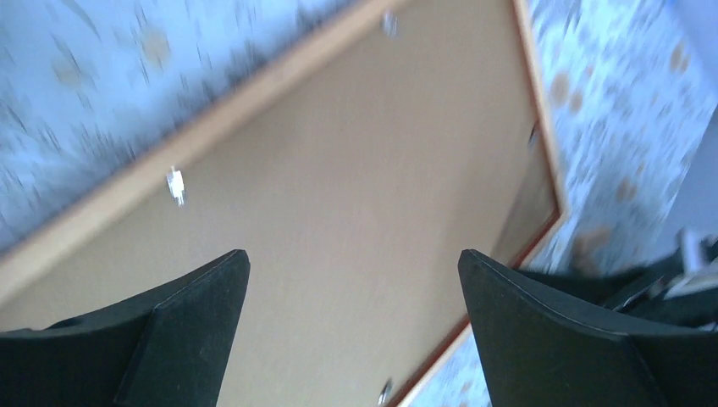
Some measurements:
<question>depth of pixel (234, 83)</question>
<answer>21.5cm.</answer>
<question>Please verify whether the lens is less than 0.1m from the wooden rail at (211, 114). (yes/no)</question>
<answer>No.</answer>
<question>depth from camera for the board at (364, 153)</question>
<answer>27.8cm.</answer>
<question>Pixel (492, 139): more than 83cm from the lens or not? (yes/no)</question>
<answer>No.</answer>
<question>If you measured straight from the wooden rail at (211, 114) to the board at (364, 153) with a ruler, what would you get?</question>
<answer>11.2cm.</answer>
